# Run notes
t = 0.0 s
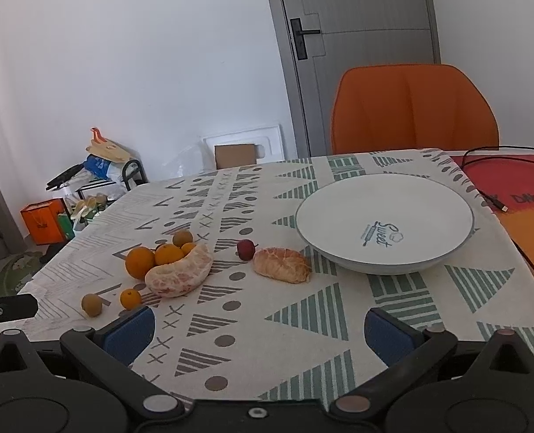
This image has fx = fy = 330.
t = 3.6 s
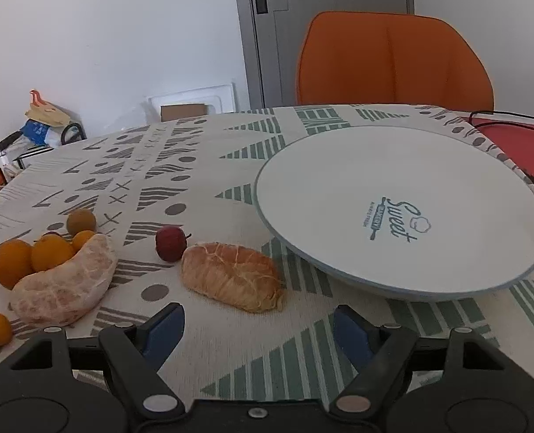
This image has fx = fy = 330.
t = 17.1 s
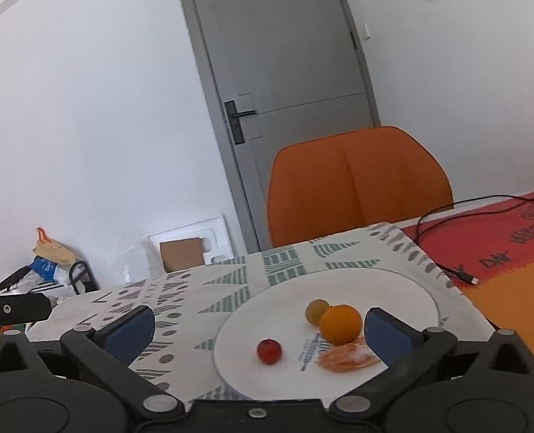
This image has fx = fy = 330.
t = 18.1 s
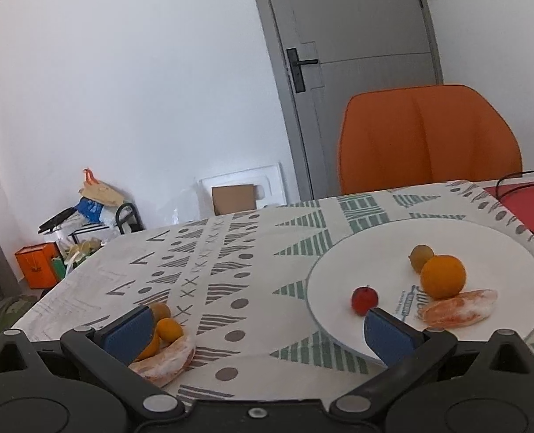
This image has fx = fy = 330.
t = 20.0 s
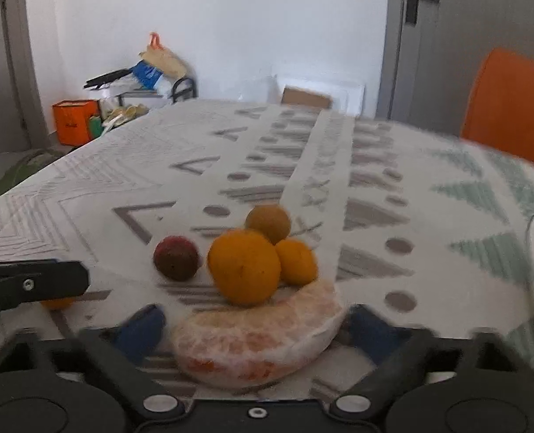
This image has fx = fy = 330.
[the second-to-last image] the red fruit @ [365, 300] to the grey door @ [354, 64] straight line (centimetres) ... 154.5
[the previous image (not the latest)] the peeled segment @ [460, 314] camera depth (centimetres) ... 20.9
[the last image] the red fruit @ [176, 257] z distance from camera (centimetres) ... 17.1
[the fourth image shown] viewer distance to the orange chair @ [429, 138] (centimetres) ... 73.0
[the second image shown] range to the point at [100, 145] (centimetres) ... 45.8
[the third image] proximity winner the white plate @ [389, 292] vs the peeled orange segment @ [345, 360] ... peeled orange segment
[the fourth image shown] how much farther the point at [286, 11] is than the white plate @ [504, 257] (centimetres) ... 119.4
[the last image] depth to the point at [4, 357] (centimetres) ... 6.0
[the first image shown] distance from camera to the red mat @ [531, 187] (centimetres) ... 41.6
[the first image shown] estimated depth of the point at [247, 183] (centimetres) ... 59.1
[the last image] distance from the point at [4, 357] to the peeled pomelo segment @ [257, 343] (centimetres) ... 9.3
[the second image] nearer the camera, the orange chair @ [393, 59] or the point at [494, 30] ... orange chair @ [393, 59]
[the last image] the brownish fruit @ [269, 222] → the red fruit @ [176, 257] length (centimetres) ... 5.8
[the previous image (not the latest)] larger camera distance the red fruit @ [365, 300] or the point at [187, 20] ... point at [187, 20]
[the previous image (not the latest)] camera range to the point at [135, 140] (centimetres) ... 177.8
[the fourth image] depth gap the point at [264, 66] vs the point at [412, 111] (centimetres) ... 82.9
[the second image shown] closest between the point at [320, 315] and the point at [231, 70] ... point at [320, 315]
